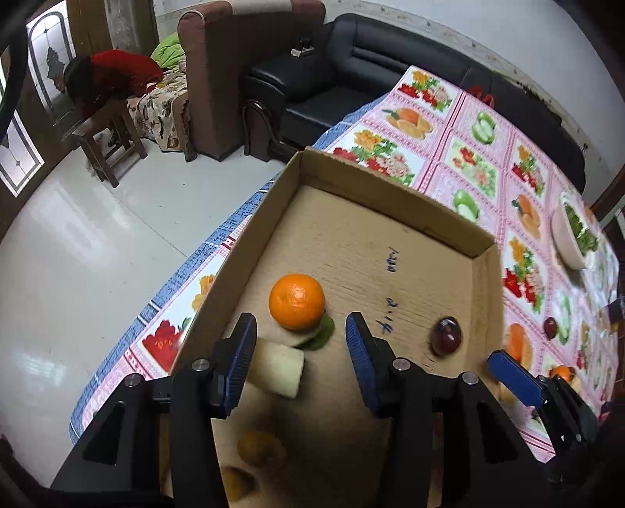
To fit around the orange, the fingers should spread 34 mm.
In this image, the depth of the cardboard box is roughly 207 mm.
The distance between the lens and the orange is 135 mm.
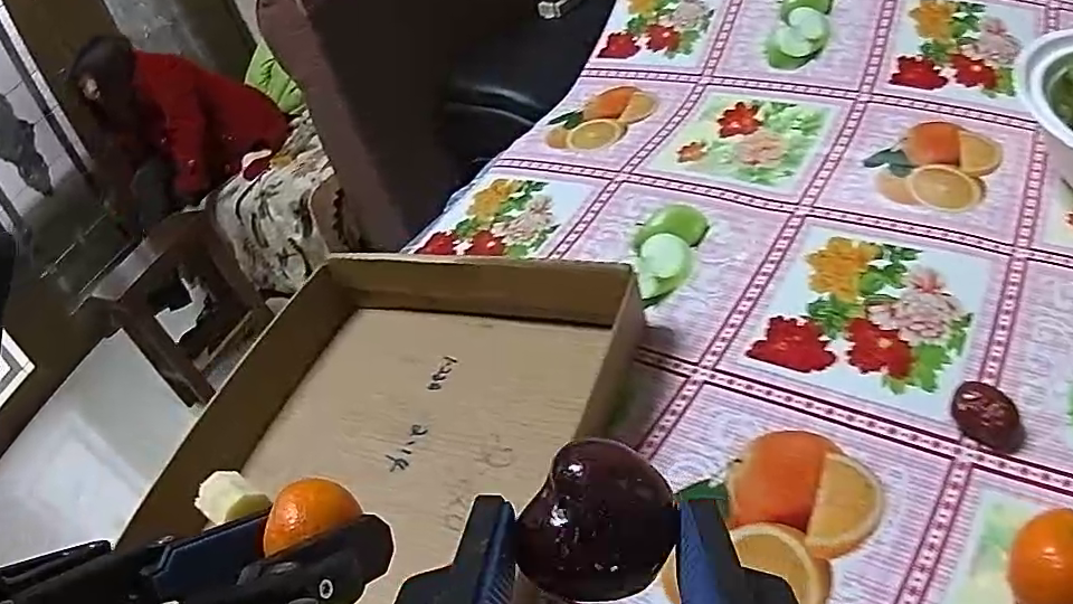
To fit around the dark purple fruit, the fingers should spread 27 mm.
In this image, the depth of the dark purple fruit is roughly 122 mm.
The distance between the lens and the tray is 357 mm.
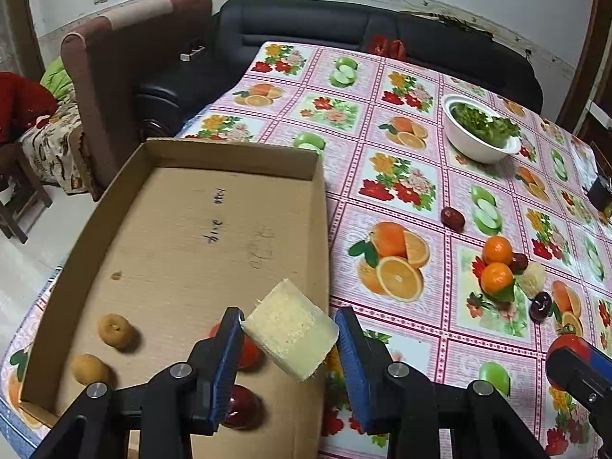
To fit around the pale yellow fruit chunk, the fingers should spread 33 mm.
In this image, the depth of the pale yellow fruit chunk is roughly 105 mm.
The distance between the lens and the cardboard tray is 307 mm.
